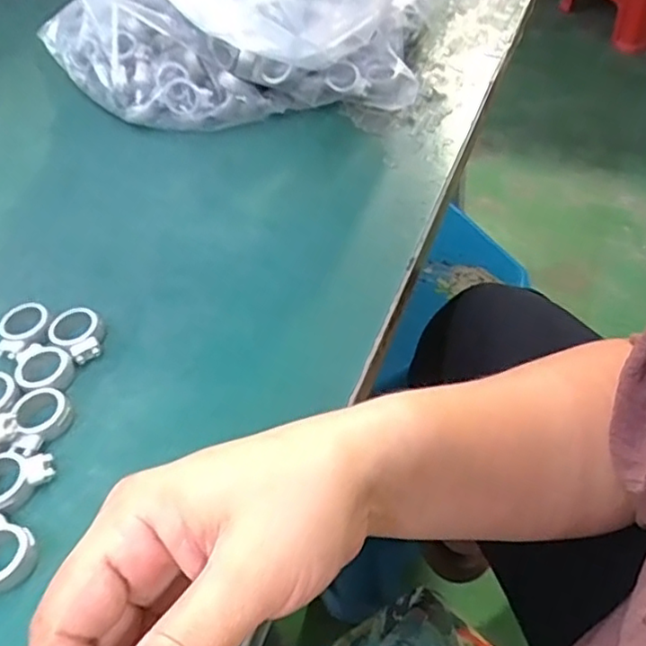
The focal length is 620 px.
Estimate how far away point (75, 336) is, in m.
0.320
